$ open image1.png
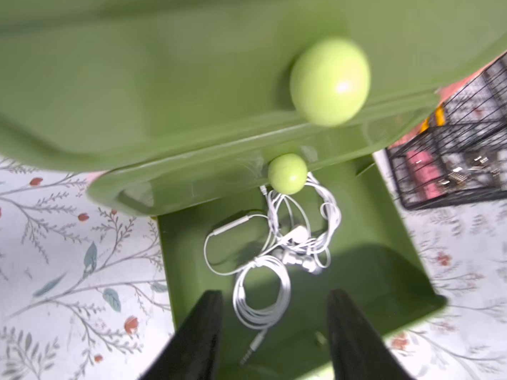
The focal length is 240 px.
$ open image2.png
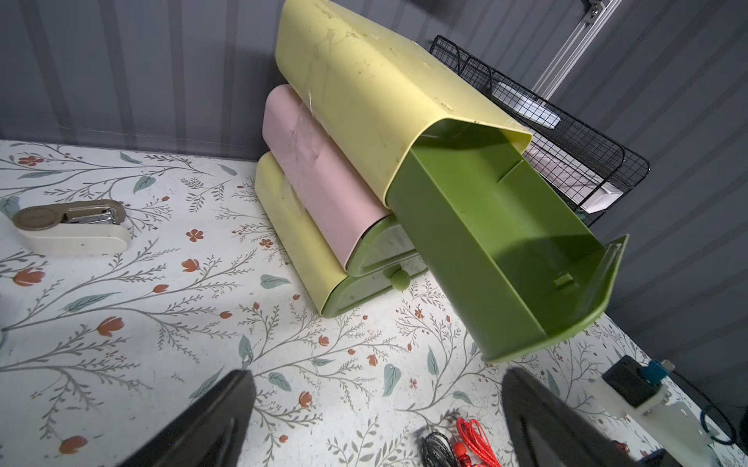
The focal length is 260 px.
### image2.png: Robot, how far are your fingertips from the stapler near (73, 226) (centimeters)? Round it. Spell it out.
twenty-nine centimetres

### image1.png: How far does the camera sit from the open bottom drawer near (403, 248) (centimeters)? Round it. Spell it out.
twenty-one centimetres

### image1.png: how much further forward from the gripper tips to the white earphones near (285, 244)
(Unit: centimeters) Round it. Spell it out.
eleven centimetres

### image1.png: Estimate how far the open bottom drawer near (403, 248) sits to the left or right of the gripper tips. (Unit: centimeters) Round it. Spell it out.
twelve centimetres right

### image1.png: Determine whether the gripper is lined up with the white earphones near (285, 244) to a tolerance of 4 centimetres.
no

